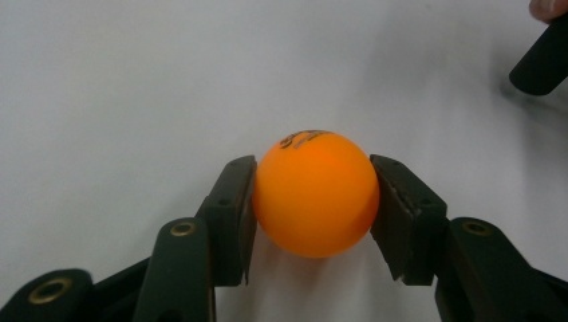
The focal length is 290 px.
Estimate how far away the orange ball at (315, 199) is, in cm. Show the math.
True size ≈ 3.6 cm
Opposite edges: (315, 130), (315, 256)
Apparent size = 256 − 130 = 126 px
Distance from the camera = focal length × true size / apparent size = 290 × 3.6 / 126 = 8.3 cm
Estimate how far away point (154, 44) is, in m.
0.164
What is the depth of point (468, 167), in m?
0.156
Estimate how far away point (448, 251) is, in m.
0.067
